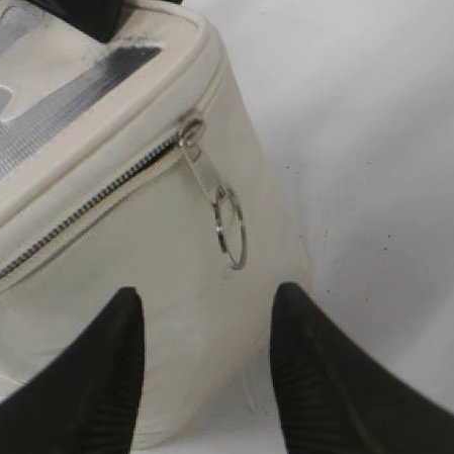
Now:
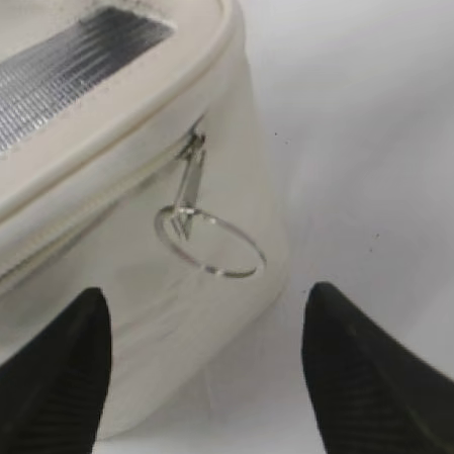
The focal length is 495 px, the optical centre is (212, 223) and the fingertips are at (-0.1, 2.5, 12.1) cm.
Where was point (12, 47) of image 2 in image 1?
[47, 89]
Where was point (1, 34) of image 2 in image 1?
[39, 79]
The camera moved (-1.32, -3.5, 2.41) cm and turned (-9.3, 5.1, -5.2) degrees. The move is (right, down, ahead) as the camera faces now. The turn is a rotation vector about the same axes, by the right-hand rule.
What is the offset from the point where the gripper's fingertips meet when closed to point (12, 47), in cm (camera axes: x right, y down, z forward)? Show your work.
Match in image 1: (47, 89)
Lens distortion: small
Without the rotation = (47, 89) rotated by (9.3, -5.1, 5.2) degrees = (2, -27)
Disparity in y = -27 - 47 = -74 px
Pixels from centre = -27 - 223 = -250 px
Depth = (focal length × move down - pixels from centre × move ahead) / disparity = (495 × (-3.5) - (-250) × 2.41) / (-74) = (-1732.5 - (-602.5)) / (-74) = -1130 / (-74) = 15.3 cm
Right of the camera = (x - centre x) × depth / focal length = (12 - 212) × 15.3 / 495 = -6.2 cm
Down from the camera = (y - centre y) × depth / focal length = (47 - 223) × 15.3 / 495 = -5.4 cm
Offset = (right, down, depth) - fingertips = (-6.2, -5.4, 15.3) - (-0.1, 2.5, 12.1) = (-6.1, -7.9, 3.2) cm
If I closed now, would that point be between the fingertips? no
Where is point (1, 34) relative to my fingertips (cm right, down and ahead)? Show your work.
Match in image 1: (39, 79)
Lens distortion: small
Without the rotation = (39, 79) rotated by (9.3, -5.1, 5.2) degrees = (-7, -40)
Disparity in y = -40 - 34 = -74 px
Pixels from centre = -40 - 223 = -263 px
Depth = (focal length × move down - pixels from centre × move ahead) / disparity = (495 × (-3.5) - (-263) × 2.41) / (-74) = (-1732.5 - (-633.83)) / (-74) = -1098.67 / (-74) = 14.8 cm
Right of the camera = (x - centre x) × depth / focal length = (1 - 212) × 14.8 / 495 = -6.3 cm
Down from the camera = (y - centre y) × depth / focal length = (34 - 223) × 14.8 / 495 = -5.7 cm
Offset = (right, down, depth) - fingertips = (-6.3, -5.7, 14.8) - (-0.1, 2.5, 12.1) = (-6.2, -8.2, 2.7) cm
If I closed now, would that point be between the fingertips? no
